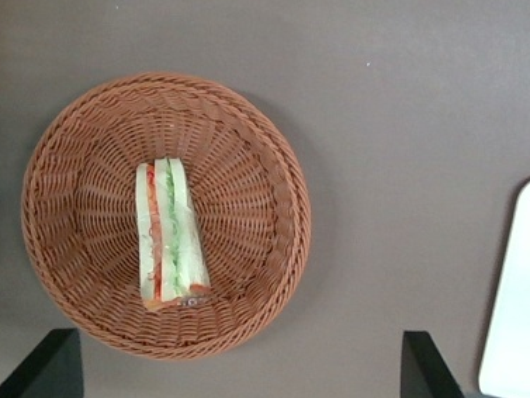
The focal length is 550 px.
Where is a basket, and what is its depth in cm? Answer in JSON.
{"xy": [72, 227], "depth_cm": 58.9}
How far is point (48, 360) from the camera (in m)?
0.13
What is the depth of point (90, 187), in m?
0.58
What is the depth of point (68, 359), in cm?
14.0
